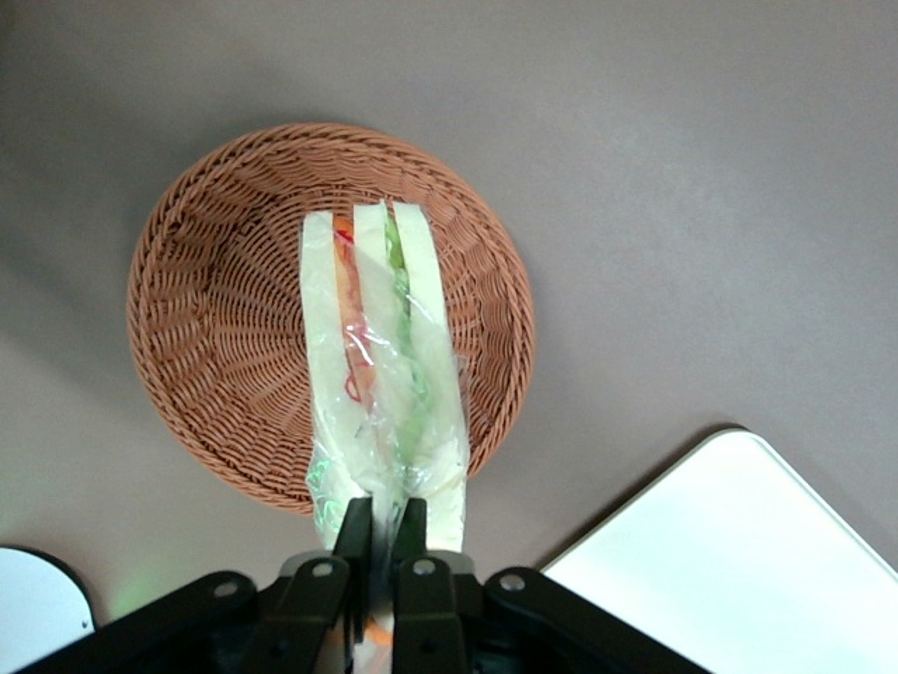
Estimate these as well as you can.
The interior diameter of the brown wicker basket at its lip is 10.6 in.
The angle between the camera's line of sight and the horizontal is 72°.
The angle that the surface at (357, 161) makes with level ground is 59°.
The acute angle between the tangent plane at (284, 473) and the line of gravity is 29°.
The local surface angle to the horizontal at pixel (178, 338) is 63°.
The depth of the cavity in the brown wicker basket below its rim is 1.7 in.
